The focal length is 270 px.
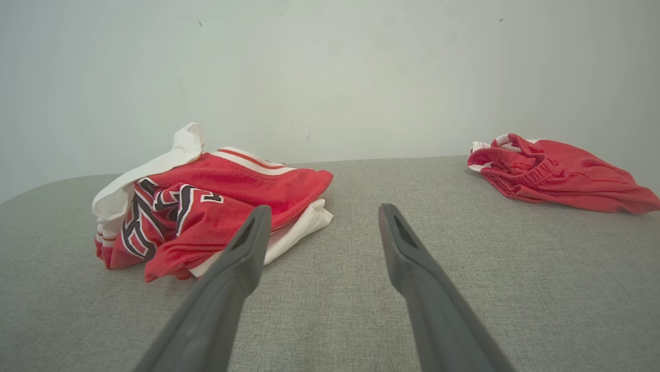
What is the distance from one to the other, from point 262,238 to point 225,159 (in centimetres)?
17.6

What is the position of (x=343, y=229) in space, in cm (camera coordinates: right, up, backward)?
(1.5, -4.5, -27.8)

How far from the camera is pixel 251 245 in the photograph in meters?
0.087

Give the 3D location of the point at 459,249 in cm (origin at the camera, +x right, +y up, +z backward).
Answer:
(11.9, -5.9, -24.2)

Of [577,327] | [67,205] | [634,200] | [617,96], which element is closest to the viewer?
[577,327]

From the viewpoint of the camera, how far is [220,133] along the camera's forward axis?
641mm

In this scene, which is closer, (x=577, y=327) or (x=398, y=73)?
(x=577, y=327)

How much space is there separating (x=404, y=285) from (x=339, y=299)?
137mm

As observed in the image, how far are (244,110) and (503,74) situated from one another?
1.777 ft

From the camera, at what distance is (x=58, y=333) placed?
0.638 feet

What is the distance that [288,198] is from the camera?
26.9cm

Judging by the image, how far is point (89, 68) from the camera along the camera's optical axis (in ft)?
1.980

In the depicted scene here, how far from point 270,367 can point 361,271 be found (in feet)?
0.326

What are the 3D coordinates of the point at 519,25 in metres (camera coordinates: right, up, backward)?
(0.350, 0.296, -0.502)

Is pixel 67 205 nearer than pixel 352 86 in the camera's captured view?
Yes

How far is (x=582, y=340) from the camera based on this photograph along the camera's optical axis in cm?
16.2

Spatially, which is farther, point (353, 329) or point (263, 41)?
point (263, 41)

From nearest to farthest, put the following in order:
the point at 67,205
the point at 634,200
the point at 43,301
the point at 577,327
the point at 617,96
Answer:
the point at 577,327
the point at 43,301
the point at 634,200
the point at 67,205
the point at 617,96

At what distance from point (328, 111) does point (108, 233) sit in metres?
0.465

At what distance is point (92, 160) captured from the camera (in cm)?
69.2

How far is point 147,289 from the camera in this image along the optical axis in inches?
8.78

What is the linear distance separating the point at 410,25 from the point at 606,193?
0.422m

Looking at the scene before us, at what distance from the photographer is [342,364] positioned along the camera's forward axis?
16.3 centimetres
